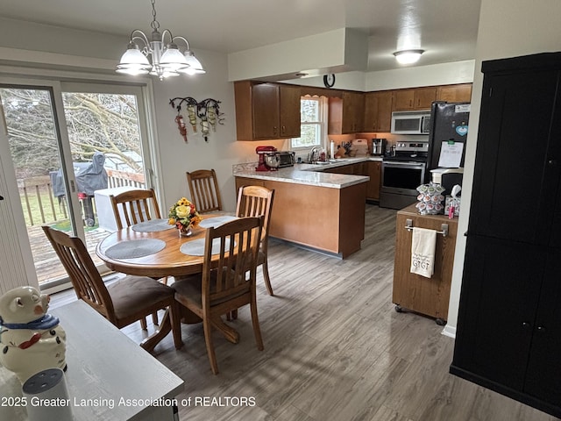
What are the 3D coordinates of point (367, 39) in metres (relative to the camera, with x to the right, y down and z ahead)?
(0.91, -1.79, 3.50)

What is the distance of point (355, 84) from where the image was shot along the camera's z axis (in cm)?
618

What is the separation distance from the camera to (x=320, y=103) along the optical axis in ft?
19.9

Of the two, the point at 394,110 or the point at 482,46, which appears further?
the point at 394,110

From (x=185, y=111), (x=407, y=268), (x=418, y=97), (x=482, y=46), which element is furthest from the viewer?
(x=418, y=97)

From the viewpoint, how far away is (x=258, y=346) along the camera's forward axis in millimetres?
2314

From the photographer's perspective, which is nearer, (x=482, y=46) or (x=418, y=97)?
(x=482, y=46)

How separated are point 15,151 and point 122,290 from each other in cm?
177

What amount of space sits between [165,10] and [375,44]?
241 centimetres

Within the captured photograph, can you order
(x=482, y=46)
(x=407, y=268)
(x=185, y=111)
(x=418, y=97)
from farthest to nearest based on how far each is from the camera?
(x=418, y=97) → (x=185, y=111) → (x=407, y=268) → (x=482, y=46)

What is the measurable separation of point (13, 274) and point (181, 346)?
67.7 inches

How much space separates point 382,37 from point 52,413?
3942 millimetres

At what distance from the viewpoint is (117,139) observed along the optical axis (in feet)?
11.6

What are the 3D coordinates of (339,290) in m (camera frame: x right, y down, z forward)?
(0.55, 0.75, 3.13)

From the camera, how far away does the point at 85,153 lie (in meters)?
3.34

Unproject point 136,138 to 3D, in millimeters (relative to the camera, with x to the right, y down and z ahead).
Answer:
(-1580, -792, 3664)

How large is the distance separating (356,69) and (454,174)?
1.60m

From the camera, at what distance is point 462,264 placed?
224 centimetres

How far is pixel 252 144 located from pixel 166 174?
4.63 ft

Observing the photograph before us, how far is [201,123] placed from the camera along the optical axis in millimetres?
4070

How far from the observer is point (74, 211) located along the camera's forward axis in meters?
3.28

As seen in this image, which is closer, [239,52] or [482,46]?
[482,46]

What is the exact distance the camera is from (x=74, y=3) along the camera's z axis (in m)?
2.36
